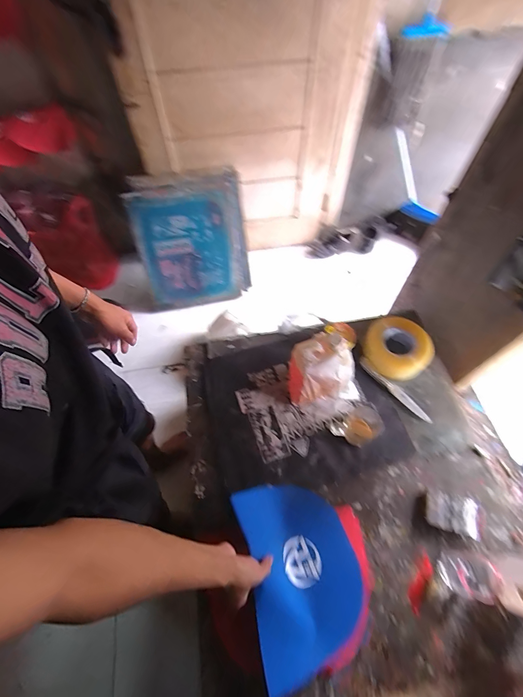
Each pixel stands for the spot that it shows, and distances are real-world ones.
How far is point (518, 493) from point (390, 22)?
155.9 cm

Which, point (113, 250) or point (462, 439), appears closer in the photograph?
point (462, 439)

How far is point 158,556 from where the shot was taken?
370 mm

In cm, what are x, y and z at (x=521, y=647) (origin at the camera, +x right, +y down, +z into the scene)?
(44.5, 51.1, 55.5)

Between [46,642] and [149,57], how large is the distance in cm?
197.8

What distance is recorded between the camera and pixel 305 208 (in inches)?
66.78

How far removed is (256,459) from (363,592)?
0.310 m

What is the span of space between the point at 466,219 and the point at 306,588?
851 mm

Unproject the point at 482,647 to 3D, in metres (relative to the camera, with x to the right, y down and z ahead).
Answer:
(0.384, 0.518, 0.562)

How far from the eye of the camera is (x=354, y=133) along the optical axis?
141.0cm

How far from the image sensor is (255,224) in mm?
1679

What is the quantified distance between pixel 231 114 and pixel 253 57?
0.184 metres

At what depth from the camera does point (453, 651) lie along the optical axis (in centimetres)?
56.2

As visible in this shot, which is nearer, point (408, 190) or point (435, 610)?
point (435, 610)

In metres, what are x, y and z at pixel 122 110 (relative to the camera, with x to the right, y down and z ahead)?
(-0.499, -0.857, 1.165)

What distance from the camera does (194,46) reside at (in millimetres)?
1046

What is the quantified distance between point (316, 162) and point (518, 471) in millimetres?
1400

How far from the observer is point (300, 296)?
185.0 centimetres

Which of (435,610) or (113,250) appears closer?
(435,610)

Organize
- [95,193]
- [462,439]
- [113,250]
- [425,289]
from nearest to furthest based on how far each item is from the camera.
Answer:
[462,439] → [425,289] → [95,193] → [113,250]

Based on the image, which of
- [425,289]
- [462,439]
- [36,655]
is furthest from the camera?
[36,655]

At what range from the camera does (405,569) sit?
61.8cm

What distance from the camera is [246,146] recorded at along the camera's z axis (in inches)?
52.46
